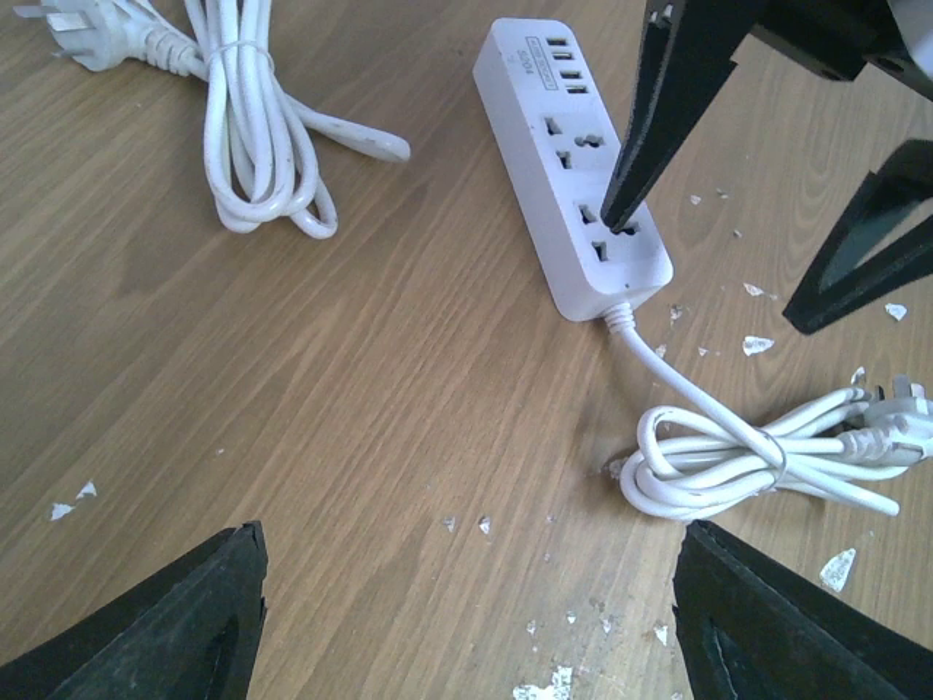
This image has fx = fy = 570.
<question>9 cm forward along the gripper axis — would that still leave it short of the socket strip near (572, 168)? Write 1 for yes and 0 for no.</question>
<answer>1</answer>
